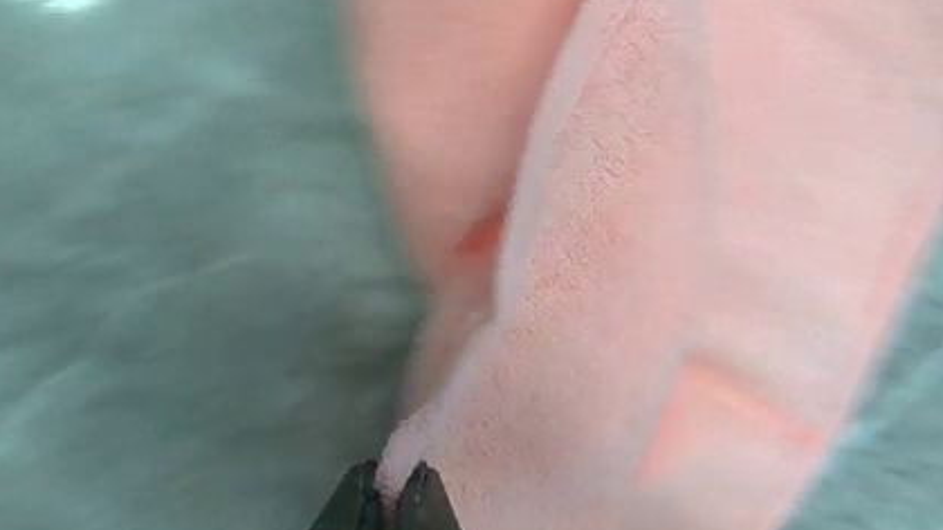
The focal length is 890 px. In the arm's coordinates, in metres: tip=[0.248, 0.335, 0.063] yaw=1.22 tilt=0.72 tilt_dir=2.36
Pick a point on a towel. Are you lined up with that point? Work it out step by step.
Towel: at (681, 86)
Spot straight below the gripper: (325, 413)
Offset right in the picture ≈ 0.086 m
Offset up in the picture ≈ 0.072 m
Picture right, in the arm's axes = (cos(yaw), sin(yaw)) = (cos(1.22), sin(1.22)) = (0.344, 0.939)
Picture up, in the arm's axes = (-sin(yaw), cos(yaw)) = (-0.939, 0.344)
Move = offset right × picture right + offset up × picture up = 0.086 × (0.344, 0.939) + 0.072 × (-0.939, 0.344) = (-0.038, 0.106) m
Target = tip + move = (0.248, 0.335) + (-0.038, 0.106) = (0.210, 0.441) m
Distance to move = √((-0.038)² + 0.106²) = 0.113 m
Lined up (within 0.02 m)? 0.113 ≥ 0.02, so no
